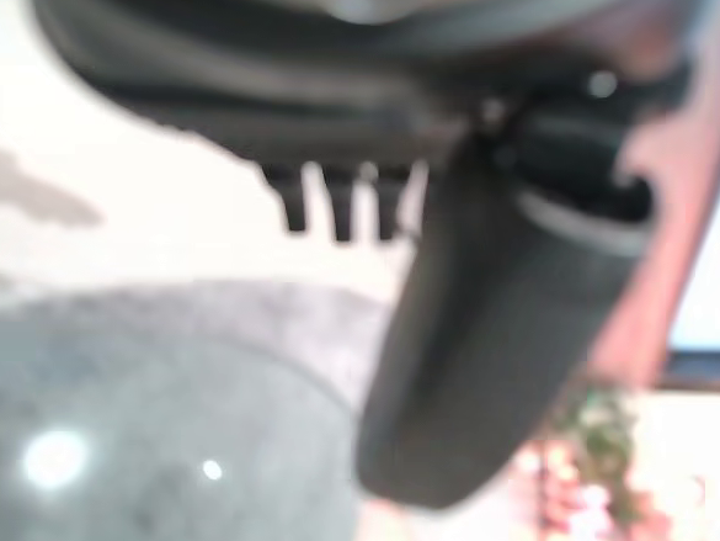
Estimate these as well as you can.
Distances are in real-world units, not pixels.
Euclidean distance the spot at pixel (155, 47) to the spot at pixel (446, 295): 4.8 centimeters.
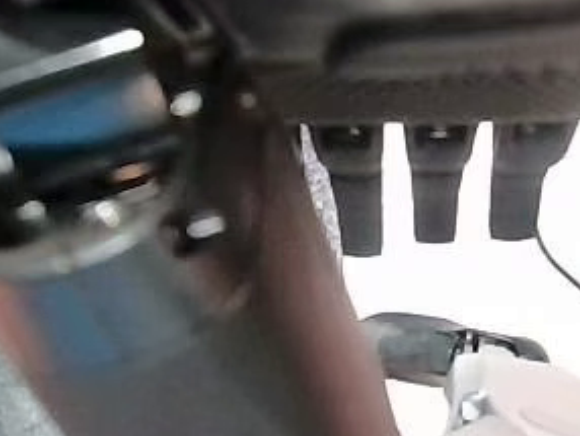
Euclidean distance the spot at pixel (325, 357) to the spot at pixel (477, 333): 47.7 centimeters.
